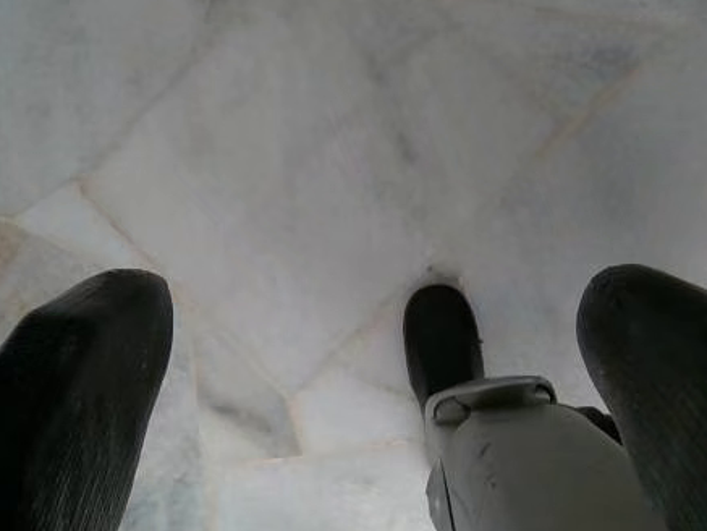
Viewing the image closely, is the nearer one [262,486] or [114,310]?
[114,310]

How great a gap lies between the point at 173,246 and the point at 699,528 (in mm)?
648

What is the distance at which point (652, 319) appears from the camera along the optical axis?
8.6 cm

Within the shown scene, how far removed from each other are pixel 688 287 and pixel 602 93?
2.013 ft

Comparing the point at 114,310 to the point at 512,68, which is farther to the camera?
the point at 512,68

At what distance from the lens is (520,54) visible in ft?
2.130

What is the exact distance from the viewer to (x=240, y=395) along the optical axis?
0.679 m

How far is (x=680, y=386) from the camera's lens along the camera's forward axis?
7.8cm

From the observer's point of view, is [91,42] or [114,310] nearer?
[114,310]

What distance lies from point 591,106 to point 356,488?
0.446m

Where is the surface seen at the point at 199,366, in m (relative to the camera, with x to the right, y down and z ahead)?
(-0.160, 0.106, 0.682)

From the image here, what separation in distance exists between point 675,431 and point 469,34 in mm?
629

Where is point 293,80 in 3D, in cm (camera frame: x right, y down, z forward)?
(-6.1, -18.8, 66.6)

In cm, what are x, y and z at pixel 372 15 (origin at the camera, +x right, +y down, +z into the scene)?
(2.0, -25.2, 65.9)

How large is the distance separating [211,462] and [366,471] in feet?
0.530

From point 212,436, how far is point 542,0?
55.1 cm

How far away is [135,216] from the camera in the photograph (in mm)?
683

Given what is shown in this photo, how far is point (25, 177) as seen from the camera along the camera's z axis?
0.692 meters

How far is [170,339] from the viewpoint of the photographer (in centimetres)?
10.7

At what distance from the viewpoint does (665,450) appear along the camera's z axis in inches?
3.24

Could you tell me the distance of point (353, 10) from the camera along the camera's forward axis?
2.166ft
